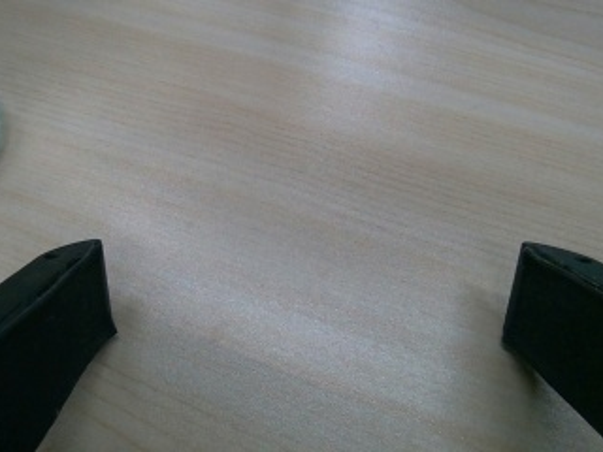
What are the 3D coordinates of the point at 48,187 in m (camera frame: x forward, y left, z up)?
(0.118, 0.077, 0.012)

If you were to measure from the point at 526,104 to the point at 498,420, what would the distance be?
0.10 metres

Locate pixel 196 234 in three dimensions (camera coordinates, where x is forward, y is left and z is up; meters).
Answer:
(0.115, 0.030, -0.002)

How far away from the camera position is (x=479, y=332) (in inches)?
4.28

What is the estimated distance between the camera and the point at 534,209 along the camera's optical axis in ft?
0.41

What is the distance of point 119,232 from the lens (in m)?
0.11

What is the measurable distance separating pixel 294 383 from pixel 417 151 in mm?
80

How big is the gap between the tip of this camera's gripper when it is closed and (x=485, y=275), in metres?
0.05

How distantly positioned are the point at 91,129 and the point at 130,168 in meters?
0.02

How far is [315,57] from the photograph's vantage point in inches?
5.91

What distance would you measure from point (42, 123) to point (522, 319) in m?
0.15

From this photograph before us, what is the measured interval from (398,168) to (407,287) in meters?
0.04

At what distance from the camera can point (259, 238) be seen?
0.12 metres

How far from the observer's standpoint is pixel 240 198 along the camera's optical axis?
4.78 inches

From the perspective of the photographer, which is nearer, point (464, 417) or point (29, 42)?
point (464, 417)

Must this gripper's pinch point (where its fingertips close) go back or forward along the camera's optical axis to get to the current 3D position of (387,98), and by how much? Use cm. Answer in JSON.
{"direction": "forward", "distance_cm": 3.0}

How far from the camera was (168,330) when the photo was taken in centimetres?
10.3

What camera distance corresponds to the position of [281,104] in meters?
0.14

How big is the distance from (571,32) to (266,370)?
16.7 centimetres

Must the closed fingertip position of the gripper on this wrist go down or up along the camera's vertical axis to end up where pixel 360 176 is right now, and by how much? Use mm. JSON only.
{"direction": "up", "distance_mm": 22}

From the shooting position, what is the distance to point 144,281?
0.353ft

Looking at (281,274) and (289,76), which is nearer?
(281,274)

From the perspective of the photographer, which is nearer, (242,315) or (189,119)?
(242,315)

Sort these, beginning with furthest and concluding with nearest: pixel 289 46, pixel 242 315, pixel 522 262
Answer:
pixel 289 46 > pixel 242 315 > pixel 522 262

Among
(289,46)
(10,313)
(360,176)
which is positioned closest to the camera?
(10,313)

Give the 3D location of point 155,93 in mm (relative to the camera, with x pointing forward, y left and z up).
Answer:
(137, 51, 46)

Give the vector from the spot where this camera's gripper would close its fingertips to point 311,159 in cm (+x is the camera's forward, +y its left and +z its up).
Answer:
(1.7, -0.4, 2.7)
